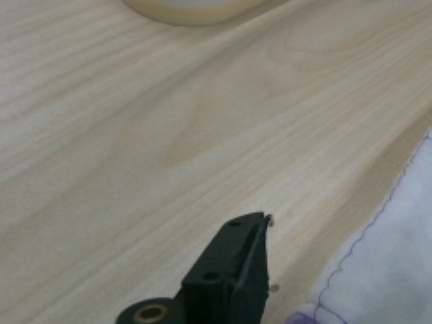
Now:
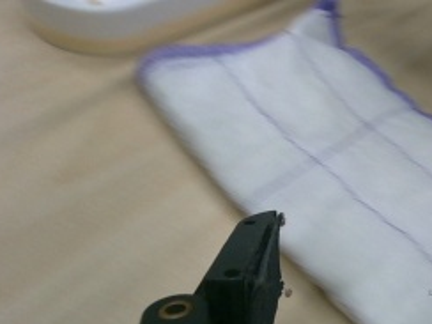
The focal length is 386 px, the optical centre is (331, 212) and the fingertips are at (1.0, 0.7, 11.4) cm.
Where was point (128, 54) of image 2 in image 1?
[220, 21]
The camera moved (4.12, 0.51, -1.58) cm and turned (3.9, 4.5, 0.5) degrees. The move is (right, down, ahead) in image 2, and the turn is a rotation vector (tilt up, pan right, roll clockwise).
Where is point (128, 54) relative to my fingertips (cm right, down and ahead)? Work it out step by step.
Match in image 1: (220, 21)
Lens distortion: small
Without the rotation = (220, 21) rotated by (-3.9, -4.5, -0.5) degrees = (189, 49)
Parallax in x = 189 - 128 = 61 px
Pixels from centre = 189 - 331 = -142 px
Depth = (focal length · move right - pixels from centre · move ahead) / parallax = (386 · 4.12 - (-142) · (-1.58)) / 61 = (1590.32 - 224.36) / 61 = 1365.96 / 61 = 22.4 cm
Right of the camera ≈ -11.9 cm
Down from the camera ≈ -9.4 cm
From the fingertips = (right, down, depth) - fingertips = (-11.9, -9.4, 22.4) - (1.0, 0.7, 11.4) = (-12.9, -10.1, 11.0) cm
Between the fingers? no
